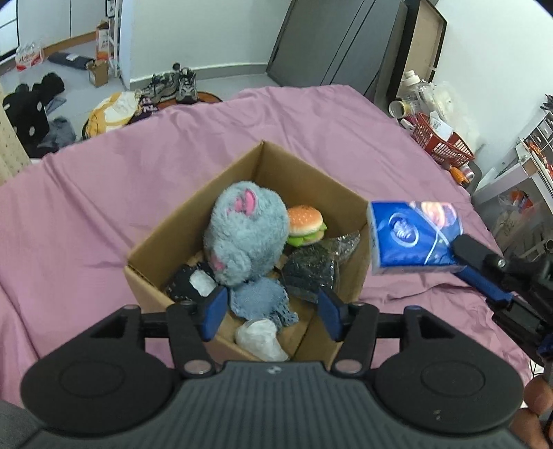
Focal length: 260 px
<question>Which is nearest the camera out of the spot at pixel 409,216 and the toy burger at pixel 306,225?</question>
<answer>spot at pixel 409,216</answer>
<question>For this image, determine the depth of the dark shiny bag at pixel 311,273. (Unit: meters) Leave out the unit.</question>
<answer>0.240</answer>
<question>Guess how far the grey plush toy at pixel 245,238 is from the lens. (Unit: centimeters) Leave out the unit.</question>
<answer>21.9</answer>
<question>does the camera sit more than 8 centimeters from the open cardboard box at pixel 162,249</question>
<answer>Yes.</answer>
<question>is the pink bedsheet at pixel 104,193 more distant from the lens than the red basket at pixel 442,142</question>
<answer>No.</answer>
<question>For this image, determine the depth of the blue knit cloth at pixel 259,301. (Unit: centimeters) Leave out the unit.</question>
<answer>22.9</answer>
